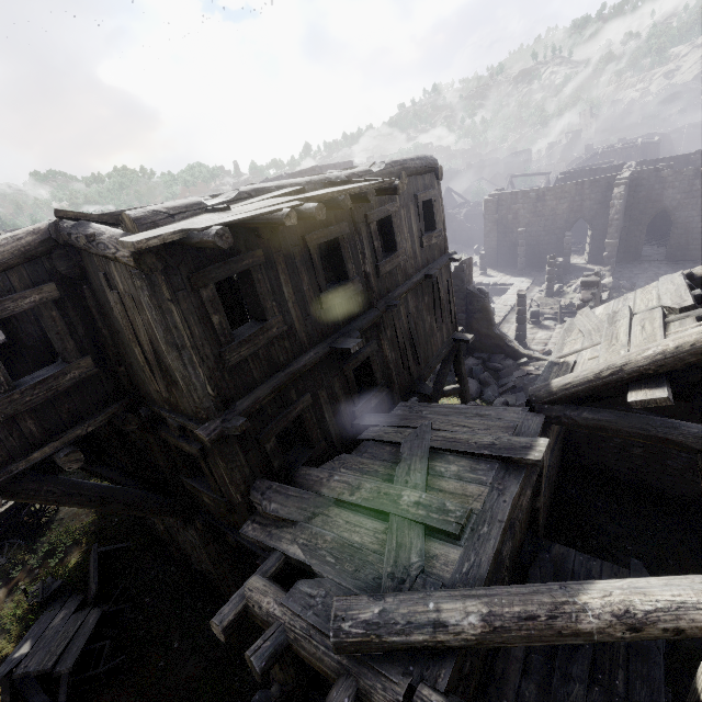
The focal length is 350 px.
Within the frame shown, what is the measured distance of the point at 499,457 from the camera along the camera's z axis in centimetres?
510

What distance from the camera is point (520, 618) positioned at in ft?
9.80

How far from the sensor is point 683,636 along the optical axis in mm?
2893

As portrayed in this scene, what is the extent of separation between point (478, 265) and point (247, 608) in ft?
123

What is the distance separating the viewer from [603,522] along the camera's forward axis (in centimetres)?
988

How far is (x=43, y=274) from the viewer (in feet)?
17.6

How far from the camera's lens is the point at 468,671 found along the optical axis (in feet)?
11.0

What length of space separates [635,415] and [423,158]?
794 centimetres

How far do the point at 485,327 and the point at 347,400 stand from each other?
489 inches

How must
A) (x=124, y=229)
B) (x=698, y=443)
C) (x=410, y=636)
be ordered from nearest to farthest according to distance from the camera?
(x=410, y=636), (x=124, y=229), (x=698, y=443)

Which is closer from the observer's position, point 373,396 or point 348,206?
point 348,206

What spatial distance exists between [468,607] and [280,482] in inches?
154

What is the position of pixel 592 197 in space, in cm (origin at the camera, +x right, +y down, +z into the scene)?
(1965, -1243, 2852)

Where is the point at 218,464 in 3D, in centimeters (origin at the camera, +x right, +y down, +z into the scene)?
(-215, 184, 570)

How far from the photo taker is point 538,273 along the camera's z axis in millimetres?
31188

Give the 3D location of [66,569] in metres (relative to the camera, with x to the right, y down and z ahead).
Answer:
(-8.36, 6.42, 10.30)

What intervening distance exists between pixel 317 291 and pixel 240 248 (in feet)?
5.92

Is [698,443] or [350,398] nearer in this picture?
[698,443]

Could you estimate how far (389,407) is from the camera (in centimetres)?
928

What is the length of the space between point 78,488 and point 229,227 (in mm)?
4992

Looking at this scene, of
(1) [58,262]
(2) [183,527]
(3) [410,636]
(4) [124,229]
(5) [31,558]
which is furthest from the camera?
(5) [31,558]

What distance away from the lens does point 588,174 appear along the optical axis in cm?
3547

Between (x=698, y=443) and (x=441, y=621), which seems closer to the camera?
(x=441, y=621)
